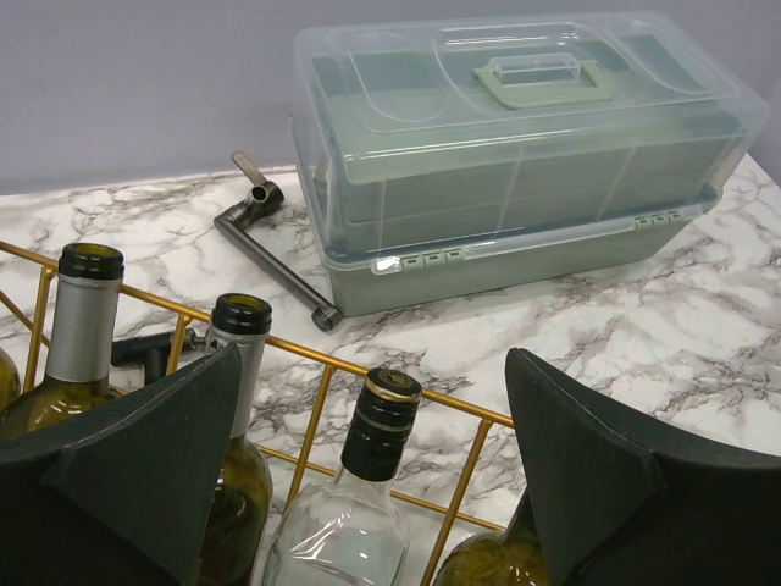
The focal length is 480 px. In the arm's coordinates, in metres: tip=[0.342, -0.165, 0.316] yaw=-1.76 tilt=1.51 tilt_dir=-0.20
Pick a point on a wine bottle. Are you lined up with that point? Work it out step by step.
Wine bottle: pixel (343, 534)
Going straight down, the gripper lands at: (359, 456)
Offset right in the picture ~ -0.006 m
Offset up in the picture ~ -0.029 m
Picture right, in the arm's axes = (cos(yaw), sin(yaw)) = (cos(-1.76), sin(-1.76)) = (-0.188, -0.982)
Picture up, in the arm's axes = (-sin(yaw), cos(yaw)) = (0.982, -0.188)
Move = offset right * picture right + offset up * picture up = -0.006 * (-0.188, -0.982) + (-0.029) * (0.982, -0.188) = (-0.027, 0.011) m
New position = tip + move = (0.342, -0.165) + (-0.027, 0.011) = (0.315, -0.154) m
Distance to move = sqrt((-0.027)**2 + 0.011**2) = 0.029 m
Lined up (within 0.02 m)? 0.029 >= 0.02, so no
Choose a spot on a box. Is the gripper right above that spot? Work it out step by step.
Box: pixel (481, 155)
Going straight down, the gripper lands at: (359, 456)
Offset right in the picture ~ 0.082 m
Offset up in the picture ~ 0.231 m
Picture right, in the arm's axes = (cos(yaw), sin(yaw)) = (cos(-1.76), sin(-1.76)) = (-0.188, -0.982)
Picture up, in the arm's axes = (-sin(yaw), cos(yaw)) = (0.982, -0.188)
Move = offset right * picture right + offset up * picture up = 0.082 * (-0.188, -0.982) + 0.231 * (0.982, -0.188) = (0.211, -0.124) m
New position = tip + move = (0.342, -0.165) + (0.211, -0.124) = (0.553, -0.289) m
Distance to move = sqrt(0.211**2 + (-0.124)**2) = 0.245 m
Lined up (within 0.02 m)? 0.245 >= 0.02, so no
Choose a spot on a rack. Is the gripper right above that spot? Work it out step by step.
Rack: pixel (489, 418)
Going straight down, the gripper lands at: (359, 456)
Offset right in the picture ~ 0.064 m
Offset up in the picture ~ 0.021 m
Picture right, in the arm's axes = (cos(yaw), sin(yaw)) = (cos(-1.76), sin(-1.76)) = (-0.188, -0.982)
Picture up, in the arm's axes = (-sin(yaw), cos(yaw)) = (0.982, -0.188)
Move = offset right * picture right + offset up * picture up = 0.064 * (-0.188, -0.982) + 0.021 * (0.982, -0.188) = (0.009, -0.067) m
New position = tip + move = (0.342, -0.165) + (0.009, -0.067) = (0.351, -0.232) m
Distance to move = sqrt(0.009**2 + (-0.067)**2) = 0.068 m
Lined up (within 0.02 m)? 0.068 >= 0.02, so no
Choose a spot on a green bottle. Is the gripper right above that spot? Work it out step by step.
Green bottle: pixel (239, 316)
Going straight down, the gripper lands at: (359, 456)
Offset right in the picture ~ -0.060 m
Offset up in the picture ~ 0.053 m
Picture right, in the arm's axes = (cos(yaw), sin(yaw)) = (cos(-1.76), sin(-1.76)) = (-0.188, -0.982)
Picture up, in the arm's axes = (-sin(yaw), cos(yaw)) = (0.982, -0.188)
Move = offset right * picture right + offset up * picture up = -0.060 * (-0.188, -0.982) + 0.053 * (0.982, -0.188) = (0.063, 0.049) m
New position = tip + move = (0.342, -0.165) + (0.063, 0.049) = (0.405, -0.116) m
Distance to move = sqrt(0.063**2 + 0.049**2) = 0.080 m
Lined up (within 0.02 m)? 0.080 >= 0.02, so no
